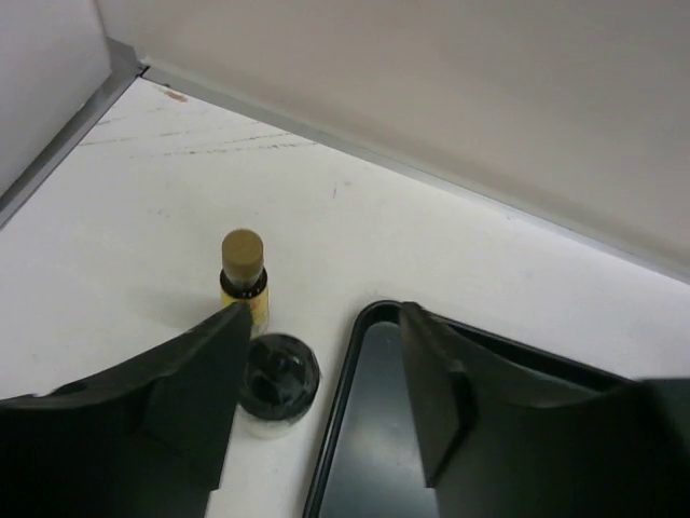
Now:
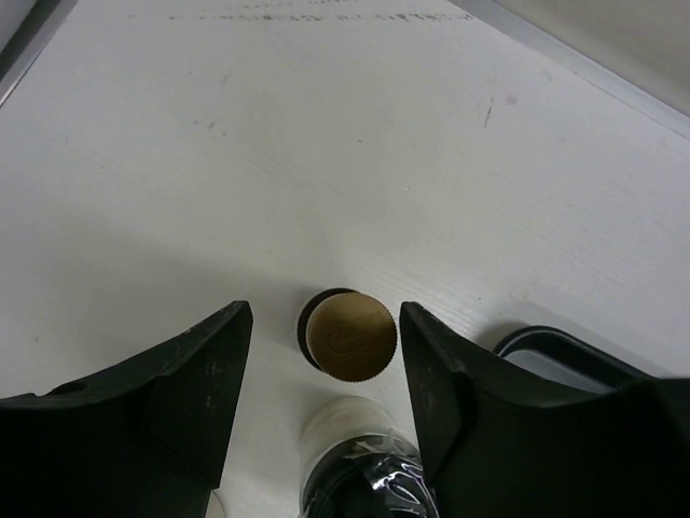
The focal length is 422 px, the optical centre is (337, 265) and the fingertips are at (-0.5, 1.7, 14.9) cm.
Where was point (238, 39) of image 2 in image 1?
[175, 165]
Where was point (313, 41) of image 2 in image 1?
[221, 163]
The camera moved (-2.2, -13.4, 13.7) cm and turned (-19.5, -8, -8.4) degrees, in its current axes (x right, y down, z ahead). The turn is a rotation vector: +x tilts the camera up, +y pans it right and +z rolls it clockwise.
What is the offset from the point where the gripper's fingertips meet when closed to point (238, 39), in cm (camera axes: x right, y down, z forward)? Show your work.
Match in image 1: (175, 165)
Lens distortion: small
Corrected for the turn = (175, 165) rotated by (19.5, 8, 8.4) degrees = (249, -21)
Disparity in y = -21 - 39 = -60 px
Pixels from centre = -21 - 265 = -286 px
Depth = (focal length * move down - pixels from centre * move ahead) / disparity = (422 * (-13.4) - (-286) * 13.7) / (-60) = (-5654.8 - (-3918.2)) / (-60) = -1736.6 / (-60) = 28.9 cm
Right of the camera: about -6.8 cm
Down from the camera: about -15.7 cm
From the fingertips = (right, down, depth) - fingertips = (-6.8, -15.7, 28.9) - (-0.5, 1.7, 14.9) = (-6.3, -17.4, 14.0) cm
Between the fingers? no
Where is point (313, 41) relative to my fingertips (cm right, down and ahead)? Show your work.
Match in image 1: (221, 163)
Lens distortion: small
Corrected for the turn = (221, 163) rotated by (19.5, 8, 8.4) degrees = (299, -19)
Disparity in y = -19 - 41 = -60 px
Pixels from centre = -19 - 265 = -284 px
Depth = (focal length * move down - pixels from centre * move ahead) / disparity = (422 * (-13.4) - (-284) * 13.7) / (-60) = (-5654.8 - (-3890.8)) / (-60) = -1764 / (-60) = 29.4 cm
Right of the camera: about -1.7 cm
Down from the camera: about -15.8 cm
From the fingertips = (right, down, depth) - fingertips = (-1.7, -15.8, 29.4) - (-0.5, 1.7, 14.9) = (-1.2, -17.5, 14.5) cm
Between the fingers? no
